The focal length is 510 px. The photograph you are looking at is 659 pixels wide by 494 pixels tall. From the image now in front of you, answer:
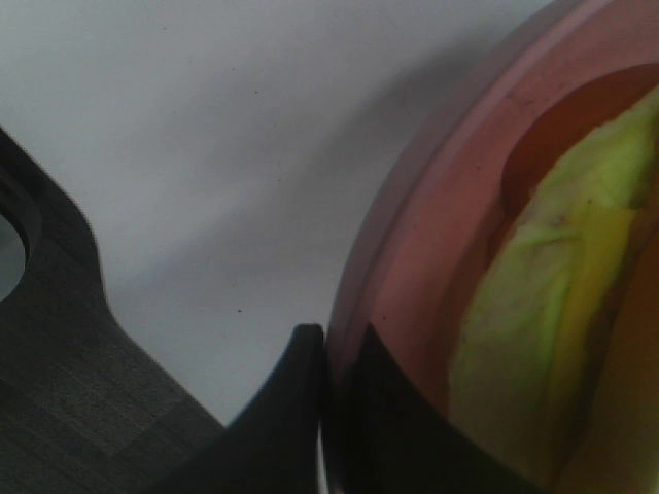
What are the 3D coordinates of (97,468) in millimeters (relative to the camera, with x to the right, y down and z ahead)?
(-482, 503, 1080)

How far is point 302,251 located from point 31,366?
0.934 meters

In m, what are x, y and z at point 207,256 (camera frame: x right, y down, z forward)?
(-0.056, 0.014, 0.237)

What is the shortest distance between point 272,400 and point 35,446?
1.172 metres

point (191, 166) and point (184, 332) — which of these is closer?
point (191, 166)

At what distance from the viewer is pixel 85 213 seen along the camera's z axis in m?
0.214

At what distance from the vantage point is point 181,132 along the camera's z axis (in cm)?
21.7

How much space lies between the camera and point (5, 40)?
0.616 ft

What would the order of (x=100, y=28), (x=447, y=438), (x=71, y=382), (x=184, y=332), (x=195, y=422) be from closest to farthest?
1. (x=447, y=438)
2. (x=100, y=28)
3. (x=184, y=332)
4. (x=71, y=382)
5. (x=195, y=422)

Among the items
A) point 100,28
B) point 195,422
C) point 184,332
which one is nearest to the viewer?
point 100,28

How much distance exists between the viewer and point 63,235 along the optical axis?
90.8 cm

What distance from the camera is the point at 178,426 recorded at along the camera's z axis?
109.9cm

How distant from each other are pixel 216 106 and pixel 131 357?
92.5 centimetres

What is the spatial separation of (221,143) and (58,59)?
6.8 cm

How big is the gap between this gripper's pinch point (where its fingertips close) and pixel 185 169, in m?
0.132

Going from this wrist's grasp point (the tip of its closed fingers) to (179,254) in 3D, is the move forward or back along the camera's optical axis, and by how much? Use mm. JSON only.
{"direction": "forward", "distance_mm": 113}

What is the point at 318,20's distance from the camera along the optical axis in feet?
0.724

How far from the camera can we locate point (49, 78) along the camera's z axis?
196mm

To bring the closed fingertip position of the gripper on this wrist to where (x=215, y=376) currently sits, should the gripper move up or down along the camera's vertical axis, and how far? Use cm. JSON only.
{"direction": "down", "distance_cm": 4.3}

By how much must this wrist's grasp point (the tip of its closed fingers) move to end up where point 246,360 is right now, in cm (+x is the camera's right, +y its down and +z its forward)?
(-4.2, 3.6, 14.0)

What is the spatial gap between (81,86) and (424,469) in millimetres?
192

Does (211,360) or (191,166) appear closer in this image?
(191,166)

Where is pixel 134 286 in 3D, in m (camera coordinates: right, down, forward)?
(-0.087, 0.027, 0.232)

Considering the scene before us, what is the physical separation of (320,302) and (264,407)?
0.602 ft

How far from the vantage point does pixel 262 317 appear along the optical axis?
25.6 cm

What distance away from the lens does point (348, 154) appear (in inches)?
9.63

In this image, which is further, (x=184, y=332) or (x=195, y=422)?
(x=195, y=422)
